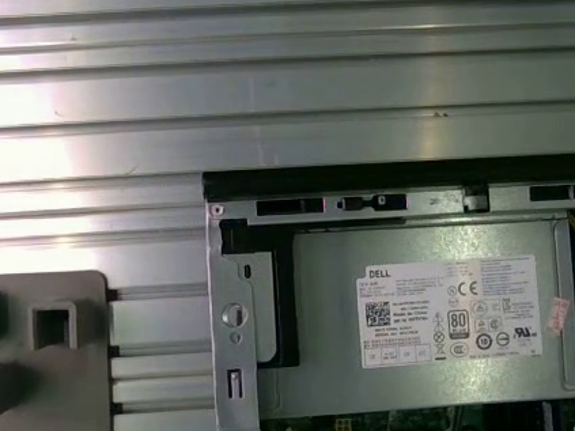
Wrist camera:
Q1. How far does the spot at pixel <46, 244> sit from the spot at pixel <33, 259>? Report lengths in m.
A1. ~0.014m.

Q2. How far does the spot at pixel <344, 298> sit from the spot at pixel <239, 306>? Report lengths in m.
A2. ~0.046m.

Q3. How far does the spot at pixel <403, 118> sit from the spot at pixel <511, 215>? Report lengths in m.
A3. ~0.184m.

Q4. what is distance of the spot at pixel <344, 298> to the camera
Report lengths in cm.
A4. ~22.5cm.

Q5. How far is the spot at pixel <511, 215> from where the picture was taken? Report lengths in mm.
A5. ~235mm.

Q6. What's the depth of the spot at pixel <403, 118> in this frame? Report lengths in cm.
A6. ~40.5cm.

